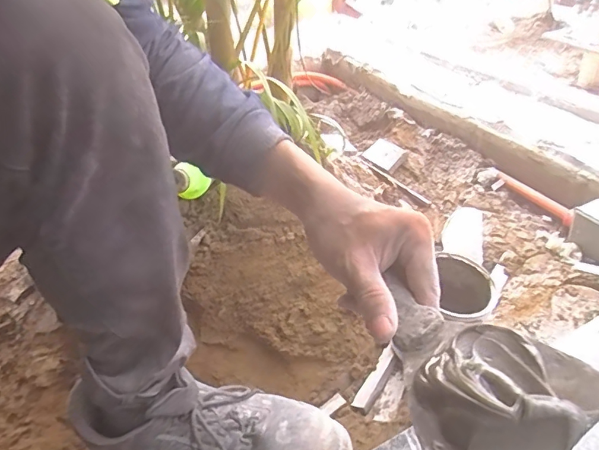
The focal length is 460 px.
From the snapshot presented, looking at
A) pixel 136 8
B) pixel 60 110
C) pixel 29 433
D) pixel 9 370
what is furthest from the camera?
pixel 9 370

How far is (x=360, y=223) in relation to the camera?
311 mm

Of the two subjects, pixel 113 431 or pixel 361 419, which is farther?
pixel 361 419

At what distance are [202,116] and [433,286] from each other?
22.7 cm

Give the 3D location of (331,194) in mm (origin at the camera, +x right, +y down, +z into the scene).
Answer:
(24, -22, 328)

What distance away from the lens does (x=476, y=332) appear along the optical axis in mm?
262

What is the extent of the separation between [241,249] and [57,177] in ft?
1.284

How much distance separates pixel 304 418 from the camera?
0.484 m

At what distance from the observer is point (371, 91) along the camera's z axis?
1.304m

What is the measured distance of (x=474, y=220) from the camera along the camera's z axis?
845 millimetres

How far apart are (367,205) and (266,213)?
1.223 feet

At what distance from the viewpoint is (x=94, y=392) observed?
43.8cm

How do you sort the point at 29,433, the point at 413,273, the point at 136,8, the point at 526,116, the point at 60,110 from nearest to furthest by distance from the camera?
the point at 60,110
the point at 413,273
the point at 136,8
the point at 29,433
the point at 526,116

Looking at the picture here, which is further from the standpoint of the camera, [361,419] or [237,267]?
[237,267]

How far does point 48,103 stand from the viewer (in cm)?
24.6

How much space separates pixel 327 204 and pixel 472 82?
0.963 meters

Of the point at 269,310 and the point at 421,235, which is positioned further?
the point at 269,310

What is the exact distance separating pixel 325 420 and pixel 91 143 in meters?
0.368

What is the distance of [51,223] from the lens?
0.943 feet

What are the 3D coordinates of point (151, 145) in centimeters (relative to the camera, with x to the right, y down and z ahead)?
(-9.7, -5.2, 30.6)

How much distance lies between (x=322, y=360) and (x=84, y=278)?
1.200 feet

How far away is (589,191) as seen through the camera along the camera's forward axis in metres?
0.763

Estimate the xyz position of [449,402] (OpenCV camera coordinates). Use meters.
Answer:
(0.077, 0.091, 0.230)
